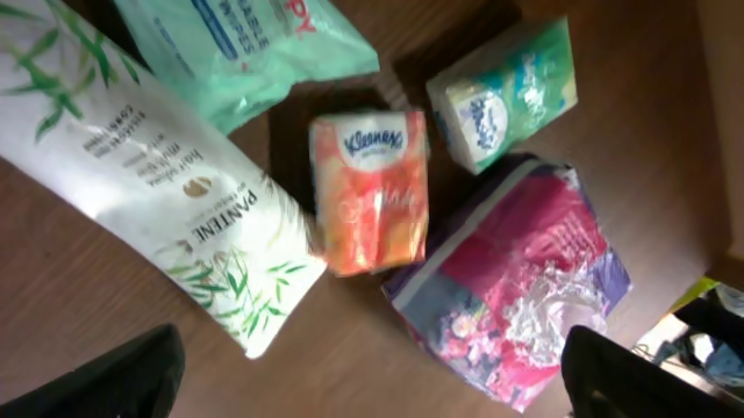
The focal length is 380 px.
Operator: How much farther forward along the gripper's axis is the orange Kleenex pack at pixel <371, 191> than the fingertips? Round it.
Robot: Roughly 9 centimetres.
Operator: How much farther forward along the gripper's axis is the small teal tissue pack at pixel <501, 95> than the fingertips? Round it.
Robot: Roughly 12 centimetres.
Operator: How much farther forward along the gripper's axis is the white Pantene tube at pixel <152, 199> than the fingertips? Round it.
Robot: Roughly 6 centimetres.
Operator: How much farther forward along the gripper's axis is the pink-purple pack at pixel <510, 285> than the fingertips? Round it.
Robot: Roughly 9 centimetres.
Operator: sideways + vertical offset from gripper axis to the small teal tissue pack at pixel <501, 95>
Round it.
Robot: 6 centimetres right, 4 centimetres up.
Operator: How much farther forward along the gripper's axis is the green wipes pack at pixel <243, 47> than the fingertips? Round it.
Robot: Roughly 7 centimetres.
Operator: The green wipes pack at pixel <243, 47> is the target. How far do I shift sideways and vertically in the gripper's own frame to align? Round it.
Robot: 4 centimetres left, 7 centimetres up.
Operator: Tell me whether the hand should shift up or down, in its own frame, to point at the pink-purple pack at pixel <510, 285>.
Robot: Down.
